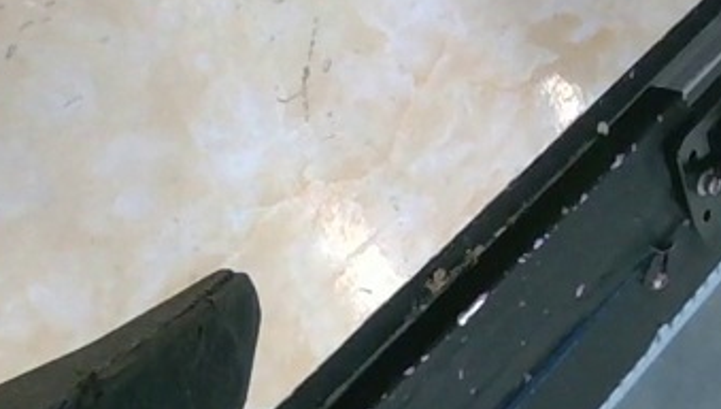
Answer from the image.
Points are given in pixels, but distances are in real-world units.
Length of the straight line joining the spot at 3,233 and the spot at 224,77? about 0.071 m
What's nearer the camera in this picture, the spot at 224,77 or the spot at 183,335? the spot at 183,335
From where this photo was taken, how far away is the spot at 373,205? about 0.322 m
